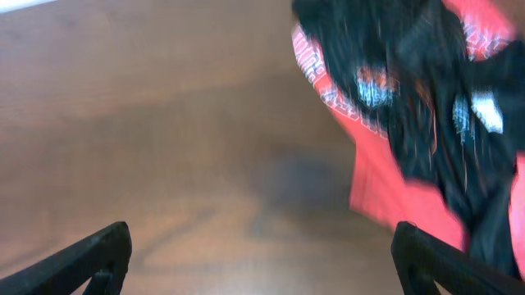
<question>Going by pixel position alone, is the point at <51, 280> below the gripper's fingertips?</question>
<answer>Yes.</answer>
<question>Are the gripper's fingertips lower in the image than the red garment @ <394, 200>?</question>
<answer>Yes.</answer>
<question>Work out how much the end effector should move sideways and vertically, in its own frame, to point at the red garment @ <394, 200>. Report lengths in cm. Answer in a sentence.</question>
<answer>To line the gripper up with the red garment @ <394, 200> in its own frame, it should move 14.4 cm right and 10.0 cm down.</answer>
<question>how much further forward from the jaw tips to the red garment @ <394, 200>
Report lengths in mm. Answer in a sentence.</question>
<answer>Only counting the approach direction, the red garment @ <394, 200> is forward of the fingertip plane by 164 mm.</answer>
